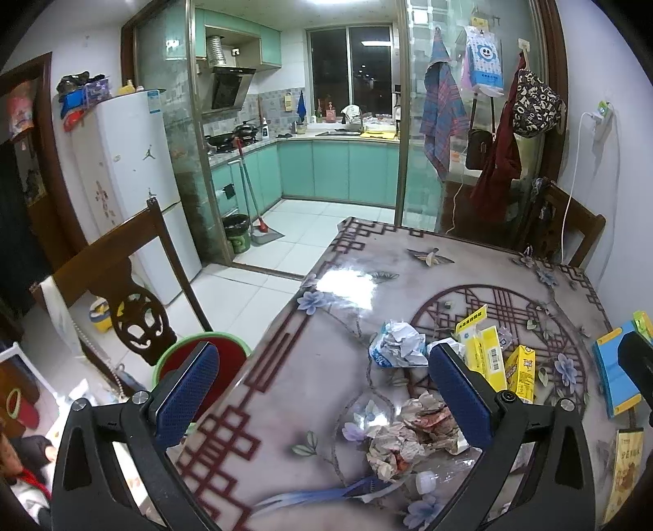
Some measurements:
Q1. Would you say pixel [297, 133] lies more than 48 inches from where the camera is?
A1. Yes.

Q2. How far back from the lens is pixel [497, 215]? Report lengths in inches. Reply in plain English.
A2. Measured from the camera, pixel [497, 215] is 38.2 inches away.

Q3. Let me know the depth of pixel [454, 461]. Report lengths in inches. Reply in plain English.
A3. Seen from the camera, pixel [454, 461] lies at a depth of 9.0 inches.

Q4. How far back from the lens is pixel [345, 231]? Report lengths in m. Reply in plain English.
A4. Pixel [345, 231] is at a depth of 0.731 metres.

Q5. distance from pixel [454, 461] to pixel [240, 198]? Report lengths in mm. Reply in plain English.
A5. The distance from pixel [454, 461] to pixel [240, 198] is 2377 millimetres.

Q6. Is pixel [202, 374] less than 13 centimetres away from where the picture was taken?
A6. Yes.

